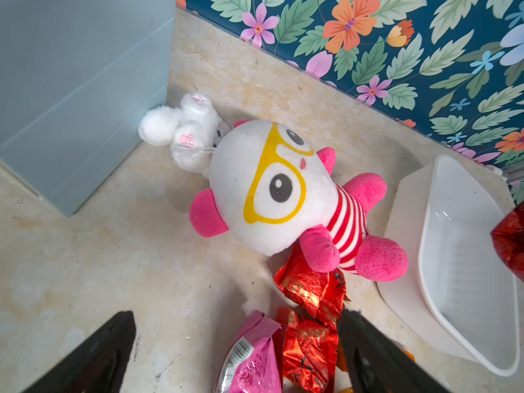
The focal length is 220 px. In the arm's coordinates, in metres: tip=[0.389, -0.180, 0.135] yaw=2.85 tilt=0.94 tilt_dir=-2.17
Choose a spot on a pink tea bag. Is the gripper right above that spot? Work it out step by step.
Pink tea bag: pixel (248, 374)
Going straight down, the gripper lands at: (191, 311)
Gap right in the image ≈ 0.042 m
Gap up in the image ≈ -0.041 m
Image right, in the arm's axes = (cos(yaw), sin(yaw)) = (cos(2.85), sin(2.85)) = (-0.958, 0.287)
Image up, in the arm's axes = (-sin(yaw), cos(yaw)) = (-0.287, -0.958)
Move = gap right * image right + gap up * image up = 0.042 * (-0.958, 0.287) + (-0.041) * (-0.287, -0.958) = (-0.028, 0.051) m
Goal = tip + move = (0.389, -0.180) + (-0.028, 0.051) = (0.361, -0.129) m
Length of the move = sqrt((-0.028)^2 + 0.051^2) = 0.058 m
Lined up (within 0.02 m)? 0.058 >= 0.02, so no
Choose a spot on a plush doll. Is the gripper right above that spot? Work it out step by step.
Plush doll: pixel (189, 127)
Going straight down, the gripper lands at: (191, 311)
Gap right in the image ≈ -0.025 m
Gap up in the image ≈ 0.142 m
Image right, in the arm's axes = (cos(yaw), sin(yaw)) = (cos(2.85), sin(2.85)) = (-0.958, 0.287)
Image up, in the arm's axes = (-sin(yaw), cos(yaw)) = (-0.287, -0.958)
Move = gap right * image right + gap up * image up = -0.025 * (-0.958, 0.287) + 0.142 * (-0.287, -0.958) = (-0.017, -0.143) m
Goal = tip + move = (0.389, -0.180) + (-0.017, -0.143) = (0.372, -0.323) m
Length of the move = sqrt((-0.017)^2 + (-0.143)^2) = 0.144 m
Lined up (within 0.02 m)? 0.144 >= 0.02, so no
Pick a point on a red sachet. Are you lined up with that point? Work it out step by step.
Red sachet: pixel (315, 290)
Going straight down, the gripper lands at: (191, 311)
Gap right in the image ≈ 0.113 m
Gap up in the image ≈ 0.016 m
Image right, in the arm's axes = (cos(yaw), sin(yaw)) = (cos(2.85), sin(2.85)) = (-0.958, 0.287)
Image up, in the arm's axes = (-sin(yaw), cos(yaw)) = (-0.287, -0.958)
Move = gap right * image right + gap up * image up = 0.113 * (-0.958, 0.287) + 0.016 * (-0.287, -0.958) = (-0.113, 0.017) m
Goal = tip + move = (0.389, -0.180) + (-0.113, 0.017) = (0.276, -0.163) m
Length of the move = sqrt((-0.113)^2 + 0.017^2) = 0.114 m
Lined up (within 0.02 m)? 0.114 >= 0.02, so no
